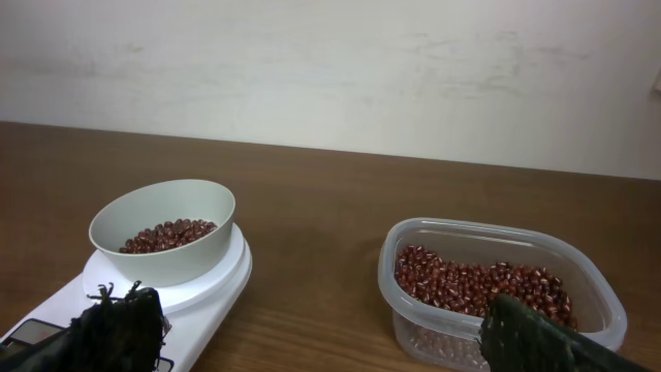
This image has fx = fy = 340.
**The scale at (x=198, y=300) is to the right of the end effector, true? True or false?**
false

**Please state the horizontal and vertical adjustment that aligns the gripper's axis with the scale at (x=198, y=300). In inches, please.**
Shift 4.3 in left and 5.2 in down.

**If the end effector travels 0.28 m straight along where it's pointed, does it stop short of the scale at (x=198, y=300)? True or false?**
false

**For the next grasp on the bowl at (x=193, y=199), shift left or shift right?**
For the bowl at (x=193, y=199), it's left.

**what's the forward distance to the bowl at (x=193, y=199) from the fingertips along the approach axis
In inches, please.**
Roughly 9.4 in.

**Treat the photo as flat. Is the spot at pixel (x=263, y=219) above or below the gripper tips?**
The spot at pixel (x=263, y=219) appears above the gripper tips in the photo.

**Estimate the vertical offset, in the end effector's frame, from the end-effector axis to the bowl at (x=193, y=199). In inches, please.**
Move 3.5 in down.

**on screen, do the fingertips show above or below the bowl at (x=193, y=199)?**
In the picture, the fingertips are below the bowl at (x=193, y=199).

